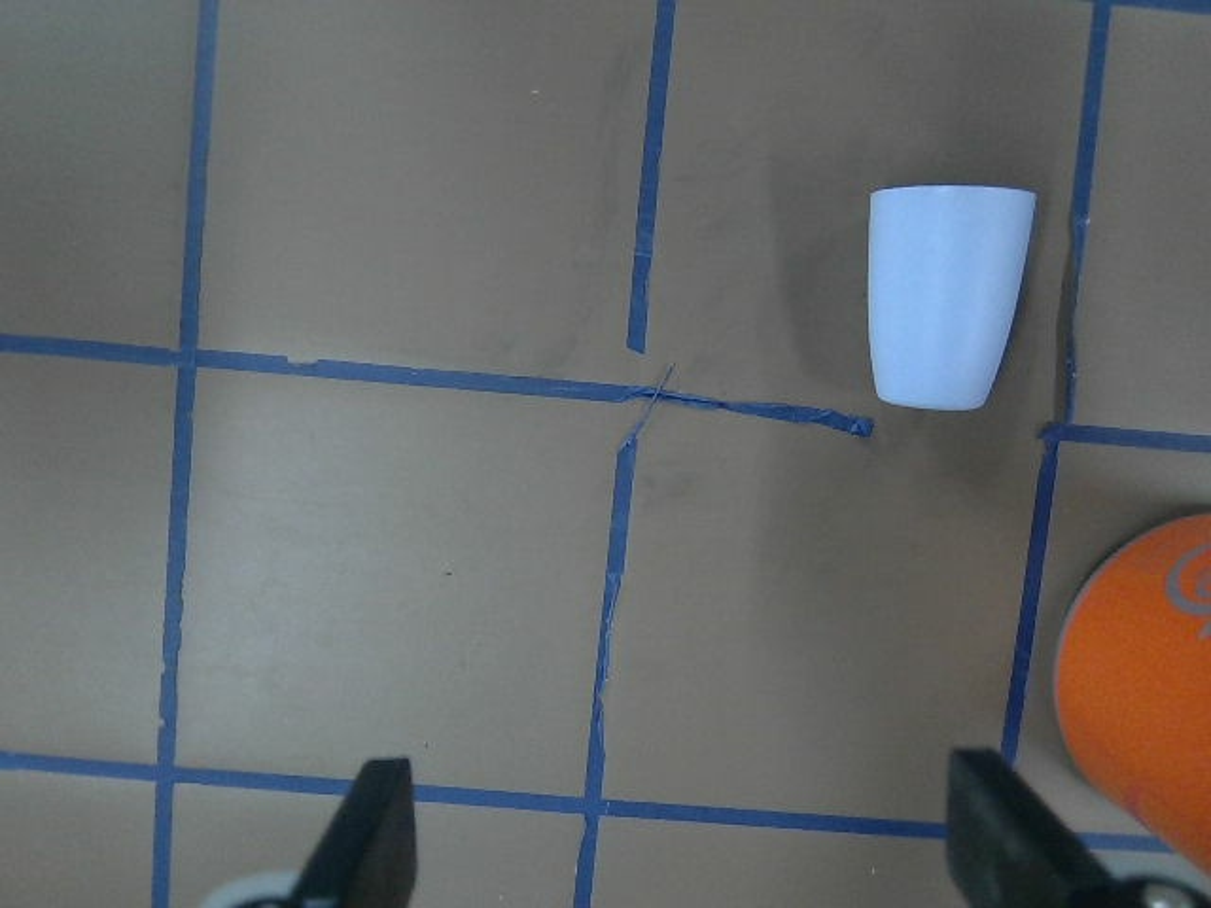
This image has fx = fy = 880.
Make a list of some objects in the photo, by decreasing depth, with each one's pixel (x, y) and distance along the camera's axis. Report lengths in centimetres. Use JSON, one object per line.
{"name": "orange ball", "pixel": [1134, 663], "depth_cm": 42.7}
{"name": "white cup", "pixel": [947, 263], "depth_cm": 41.8}

